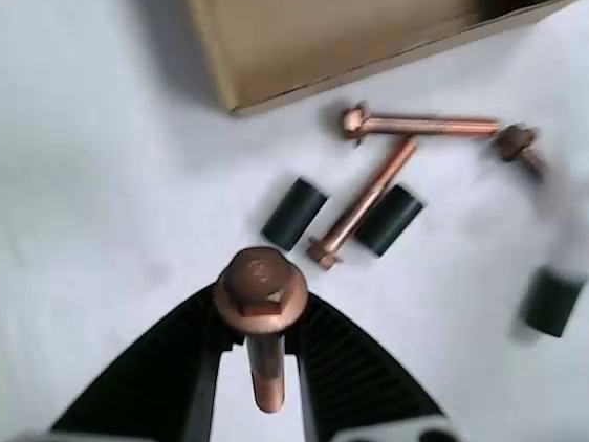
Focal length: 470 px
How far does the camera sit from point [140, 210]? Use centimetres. The camera is 24.8 cm from point [140, 210].
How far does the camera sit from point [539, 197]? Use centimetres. The camera is 24.6 cm from point [539, 197].
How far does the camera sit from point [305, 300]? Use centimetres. The camera is 11.6 cm from point [305, 300].
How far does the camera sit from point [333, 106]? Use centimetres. The camera is 24.0 cm from point [333, 106].
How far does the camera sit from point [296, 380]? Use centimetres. The camera is 25.6 cm from point [296, 380].
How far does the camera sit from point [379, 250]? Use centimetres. The camera is 23.6 cm from point [379, 250].
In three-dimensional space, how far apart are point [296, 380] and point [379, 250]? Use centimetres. About 8.5 cm apart.
